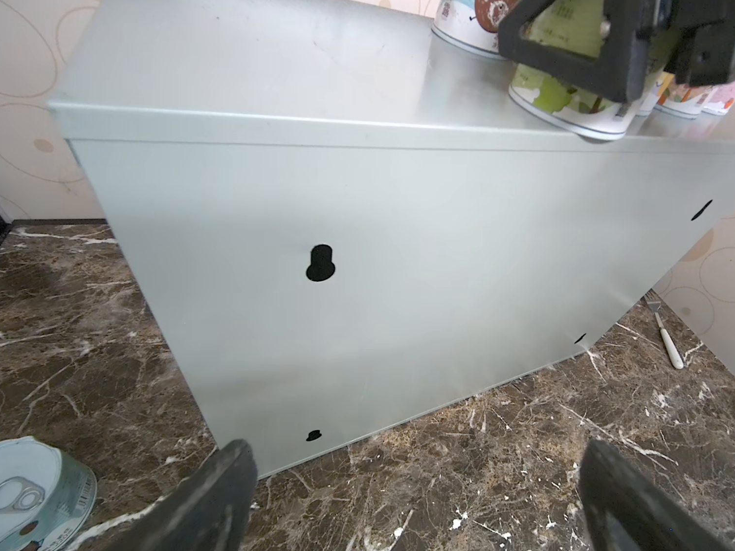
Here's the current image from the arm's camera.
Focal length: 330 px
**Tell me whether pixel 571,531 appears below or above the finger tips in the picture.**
Below

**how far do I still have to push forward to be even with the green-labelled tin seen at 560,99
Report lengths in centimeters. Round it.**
13 cm

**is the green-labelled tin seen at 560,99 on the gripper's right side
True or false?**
True

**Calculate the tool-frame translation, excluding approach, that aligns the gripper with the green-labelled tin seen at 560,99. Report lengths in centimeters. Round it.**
Right: 8 cm, up: 9 cm

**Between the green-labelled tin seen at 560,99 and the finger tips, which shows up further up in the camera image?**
The green-labelled tin seen at 560,99

